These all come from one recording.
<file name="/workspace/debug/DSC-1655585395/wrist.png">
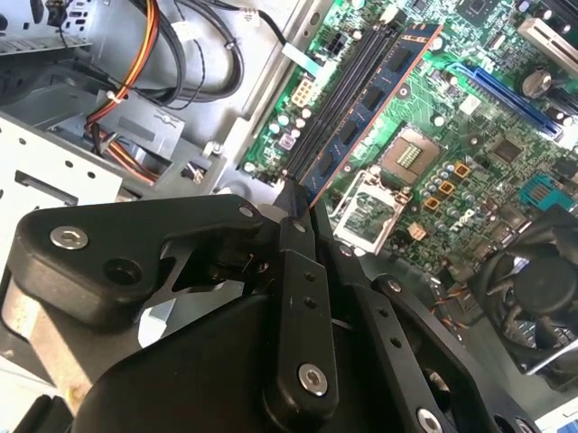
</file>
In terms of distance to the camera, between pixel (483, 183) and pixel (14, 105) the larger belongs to pixel (483, 183).
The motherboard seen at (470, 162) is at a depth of 0.302m.
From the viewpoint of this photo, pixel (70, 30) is 0.250m away.
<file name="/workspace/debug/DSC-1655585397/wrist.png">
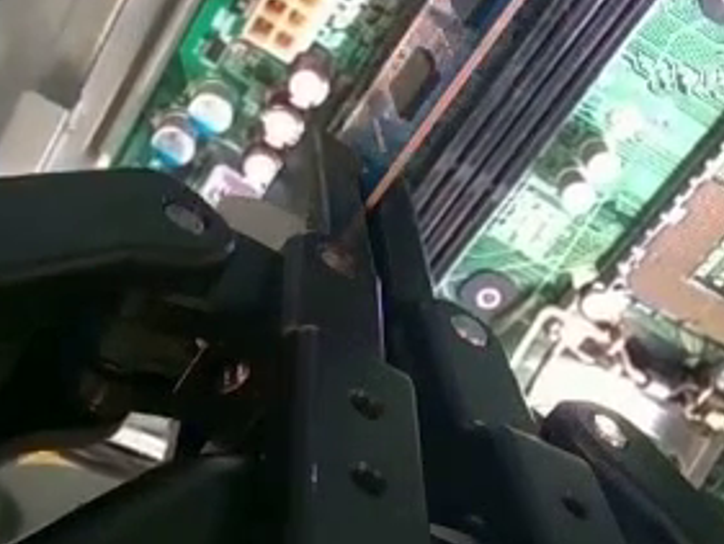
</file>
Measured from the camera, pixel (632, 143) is 0.195m away.
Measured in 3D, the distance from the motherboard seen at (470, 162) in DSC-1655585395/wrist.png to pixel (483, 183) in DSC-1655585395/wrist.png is 0.026m.
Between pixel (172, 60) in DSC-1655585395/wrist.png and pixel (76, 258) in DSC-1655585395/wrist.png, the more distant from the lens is pixel (172, 60) in DSC-1655585395/wrist.png.
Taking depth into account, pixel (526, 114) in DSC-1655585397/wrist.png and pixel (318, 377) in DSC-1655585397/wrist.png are 0.106m apart.
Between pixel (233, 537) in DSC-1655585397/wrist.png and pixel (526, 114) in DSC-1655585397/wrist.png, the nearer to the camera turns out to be pixel (233, 537) in DSC-1655585397/wrist.png.
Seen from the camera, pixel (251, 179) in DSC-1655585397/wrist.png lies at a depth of 0.188m.
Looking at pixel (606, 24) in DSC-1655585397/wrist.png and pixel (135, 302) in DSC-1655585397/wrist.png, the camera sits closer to pixel (135, 302) in DSC-1655585397/wrist.png.
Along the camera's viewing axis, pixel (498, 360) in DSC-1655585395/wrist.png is 0.274m out.
